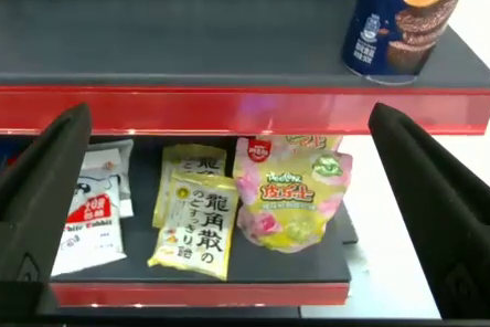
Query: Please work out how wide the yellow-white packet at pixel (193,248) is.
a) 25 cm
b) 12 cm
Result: b
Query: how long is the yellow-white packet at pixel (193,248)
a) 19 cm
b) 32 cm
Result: a
